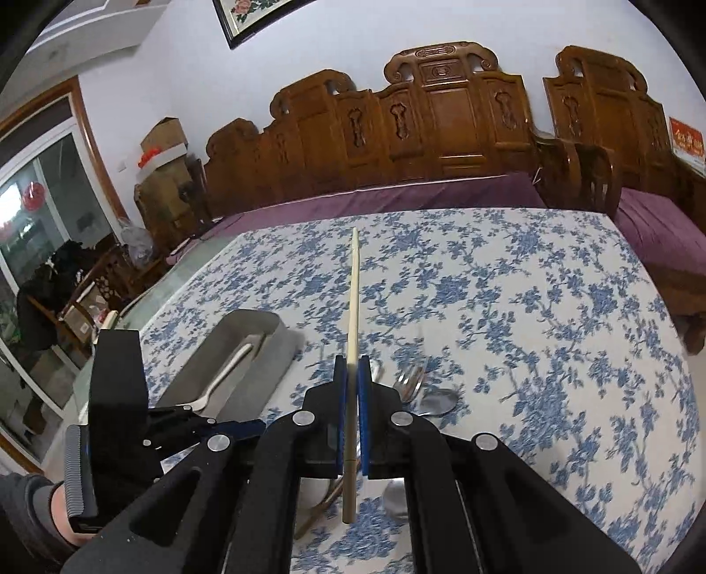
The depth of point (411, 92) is 943 millimeters.
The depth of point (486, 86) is 778 millimeters.
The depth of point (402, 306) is 368 millimeters.
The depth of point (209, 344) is 358 millimeters.
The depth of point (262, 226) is 1263 millimeters.
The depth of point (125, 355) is 97 millimeters.
